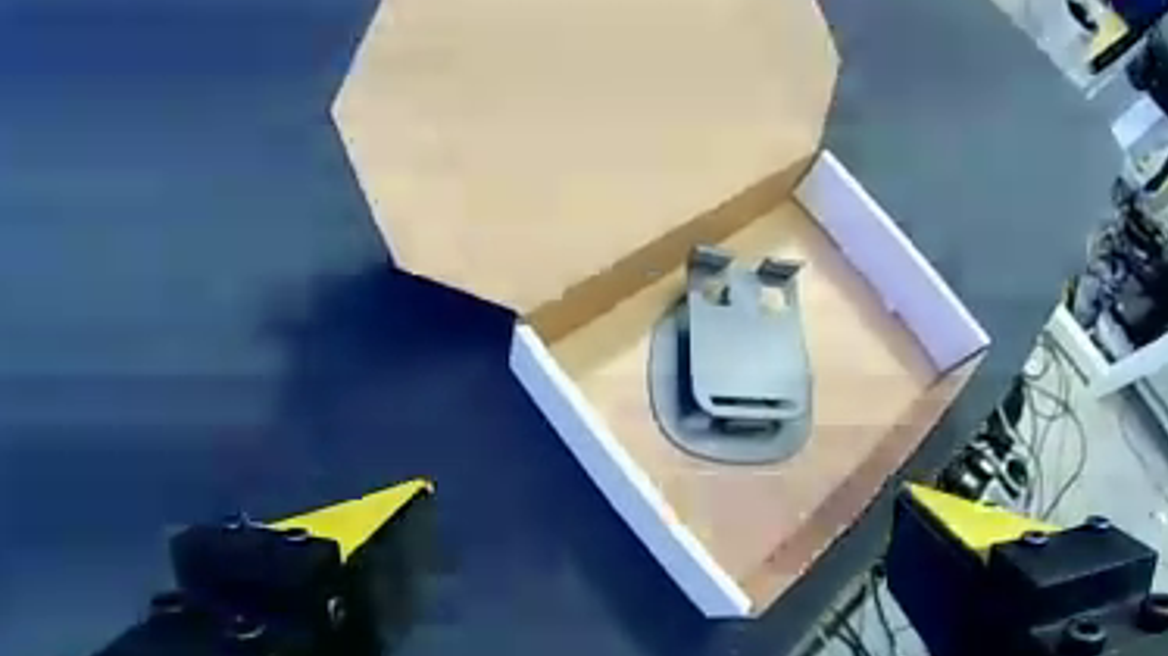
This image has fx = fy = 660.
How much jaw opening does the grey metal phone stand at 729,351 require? 7.2 cm
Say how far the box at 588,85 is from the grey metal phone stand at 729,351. 13.1 cm
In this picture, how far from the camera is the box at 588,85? 27.0 cm
